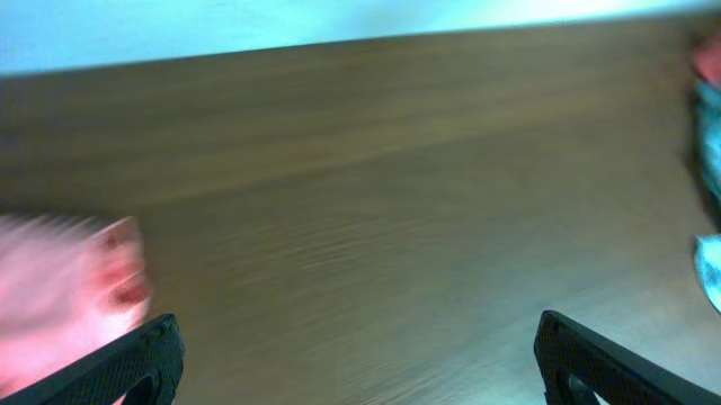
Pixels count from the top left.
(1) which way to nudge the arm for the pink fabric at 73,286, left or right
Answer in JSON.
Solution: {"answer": "left"}
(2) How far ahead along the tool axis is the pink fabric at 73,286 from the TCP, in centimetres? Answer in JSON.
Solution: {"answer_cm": 13.9}
